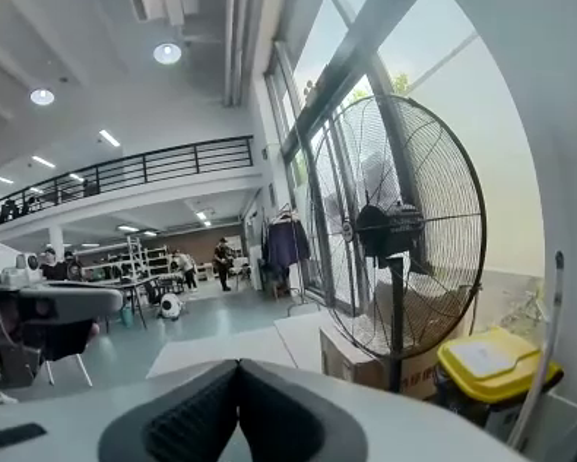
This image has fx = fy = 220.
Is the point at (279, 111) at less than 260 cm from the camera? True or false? False
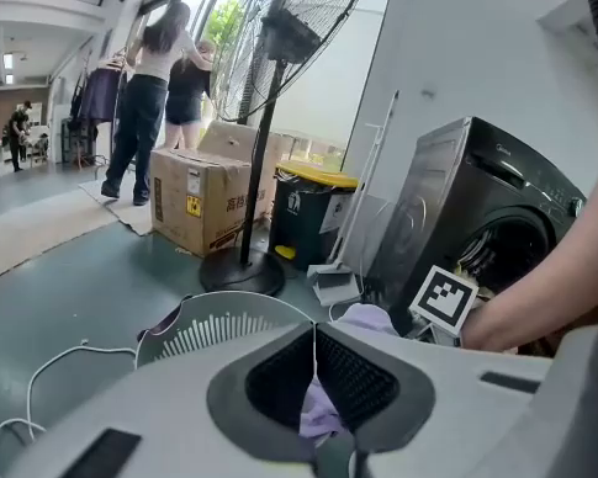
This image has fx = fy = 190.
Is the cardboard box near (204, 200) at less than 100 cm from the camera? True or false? True
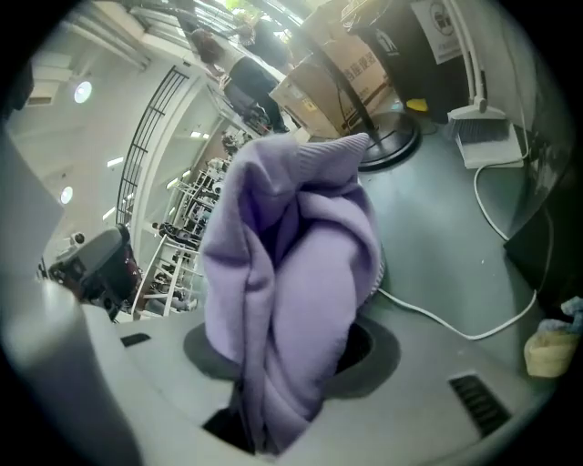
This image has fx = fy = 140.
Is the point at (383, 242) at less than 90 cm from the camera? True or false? True
